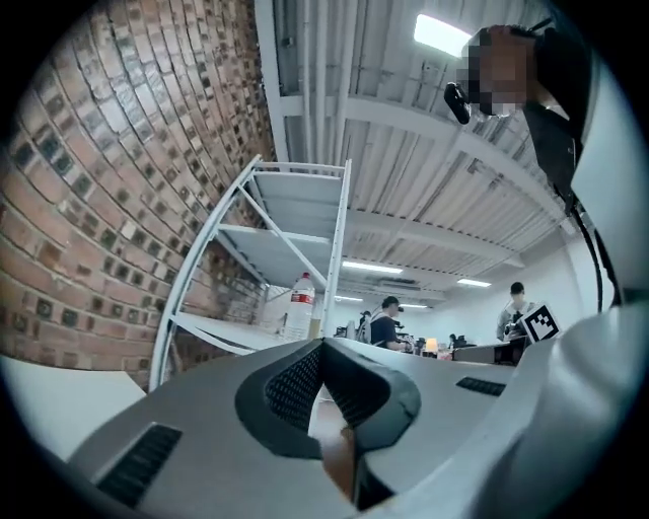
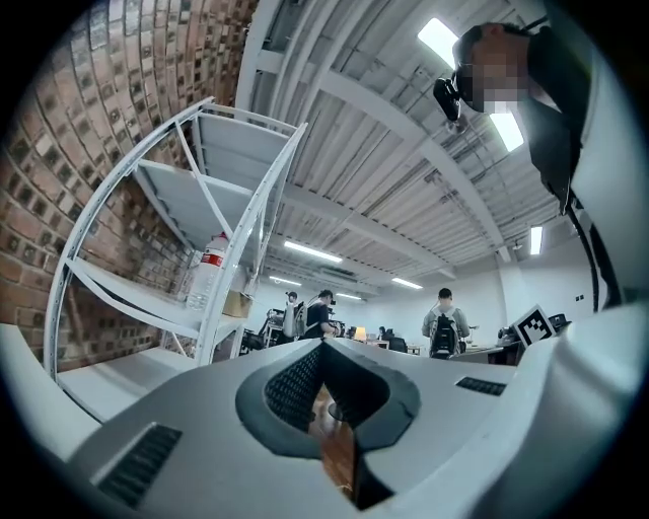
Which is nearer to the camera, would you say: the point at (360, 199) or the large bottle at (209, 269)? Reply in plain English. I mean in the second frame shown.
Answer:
Comparing the point at (360, 199) with the large bottle at (209, 269), the nearer to the camera is the large bottle at (209, 269).
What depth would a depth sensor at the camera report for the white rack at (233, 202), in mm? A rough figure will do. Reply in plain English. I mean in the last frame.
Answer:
Along the camera's viewing axis, the white rack at (233, 202) is 499 mm out.
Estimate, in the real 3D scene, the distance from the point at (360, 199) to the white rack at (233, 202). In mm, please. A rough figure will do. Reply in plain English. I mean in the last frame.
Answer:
The point at (360, 199) and the white rack at (233, 202) sit about 2223 mm from each other.
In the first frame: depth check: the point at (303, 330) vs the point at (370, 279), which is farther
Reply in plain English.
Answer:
When the point at (303, 330) and the point at (370, 279) are compared by camera distance, the farther is the point at (370, 279).
